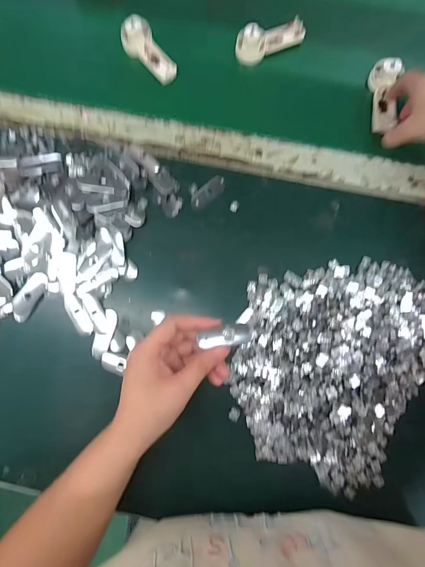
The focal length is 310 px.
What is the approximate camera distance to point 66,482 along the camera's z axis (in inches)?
11.01

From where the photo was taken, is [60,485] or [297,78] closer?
[60,485]

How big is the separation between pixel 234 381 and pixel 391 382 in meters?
0.165

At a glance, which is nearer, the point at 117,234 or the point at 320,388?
the point at 320,388

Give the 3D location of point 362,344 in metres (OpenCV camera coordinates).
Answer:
(0.164, 0.067, 0.340)

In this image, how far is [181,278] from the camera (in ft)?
1.201

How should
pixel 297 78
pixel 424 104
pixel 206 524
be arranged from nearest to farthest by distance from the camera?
pixel 206 524 < pixel 424 104 < pixel 297 78

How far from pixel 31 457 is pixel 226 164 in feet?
1.319

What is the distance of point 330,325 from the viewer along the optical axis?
34.3cm

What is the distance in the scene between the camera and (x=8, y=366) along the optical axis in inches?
13.87

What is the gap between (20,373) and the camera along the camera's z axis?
353 millimetres

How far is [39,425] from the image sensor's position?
34.3 centimetres

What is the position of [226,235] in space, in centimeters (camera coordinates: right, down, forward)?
(1.7, -5.8, 37.3)

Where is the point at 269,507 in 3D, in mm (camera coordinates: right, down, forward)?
(73, 290, 401)

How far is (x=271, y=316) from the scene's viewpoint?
347 millimetres

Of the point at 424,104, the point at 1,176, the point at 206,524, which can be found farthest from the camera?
the point at 1,176

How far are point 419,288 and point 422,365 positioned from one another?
84 mm

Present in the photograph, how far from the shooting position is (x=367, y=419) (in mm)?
323

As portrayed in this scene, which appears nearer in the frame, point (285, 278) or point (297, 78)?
point (285, 278)

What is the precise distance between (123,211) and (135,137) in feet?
0.327

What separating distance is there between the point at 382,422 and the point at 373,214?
0.235 m

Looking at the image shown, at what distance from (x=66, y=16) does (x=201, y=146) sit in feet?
2.286

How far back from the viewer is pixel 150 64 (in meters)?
0.415
